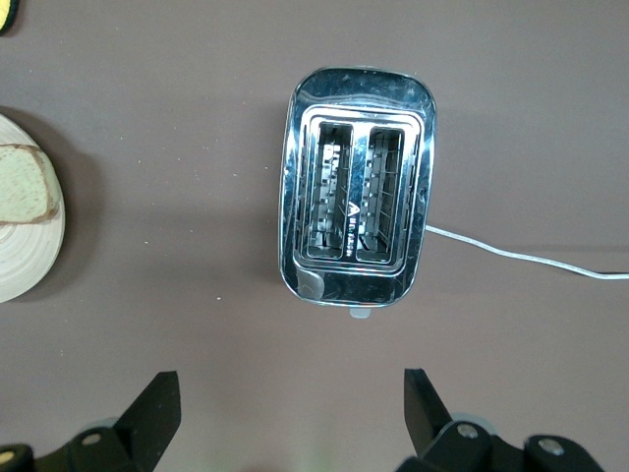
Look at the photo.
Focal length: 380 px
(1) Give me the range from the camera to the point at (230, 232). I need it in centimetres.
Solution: 58.8 cm.
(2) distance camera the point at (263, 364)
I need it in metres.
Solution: 0.628 m.
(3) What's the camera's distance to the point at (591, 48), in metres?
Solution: 0.535 m.
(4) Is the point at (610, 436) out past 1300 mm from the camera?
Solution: No.
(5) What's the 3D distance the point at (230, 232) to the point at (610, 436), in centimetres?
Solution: 72.9 cm.
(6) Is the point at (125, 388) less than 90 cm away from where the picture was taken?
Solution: Yes.
